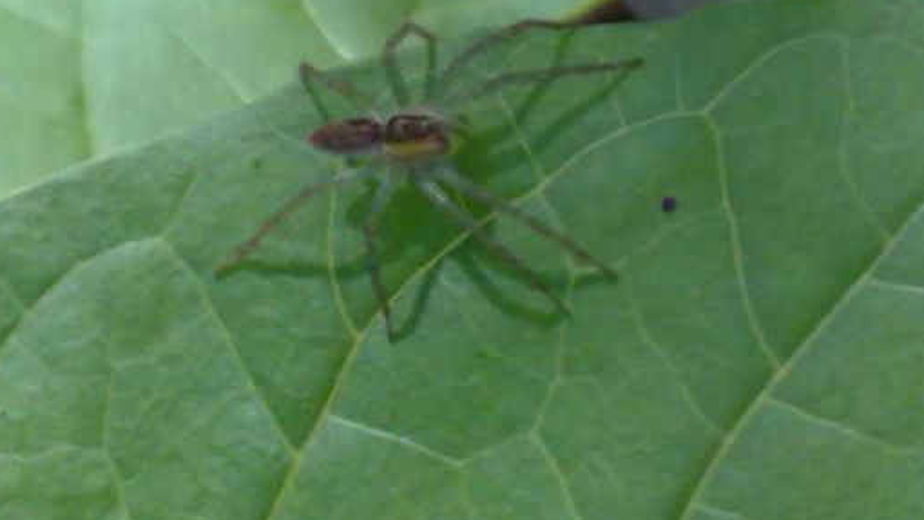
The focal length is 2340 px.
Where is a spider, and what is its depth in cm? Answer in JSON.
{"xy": [424, 153], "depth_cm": 16.9}
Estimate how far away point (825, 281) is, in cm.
13.9
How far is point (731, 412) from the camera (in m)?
0.138
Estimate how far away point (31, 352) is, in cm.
14.2
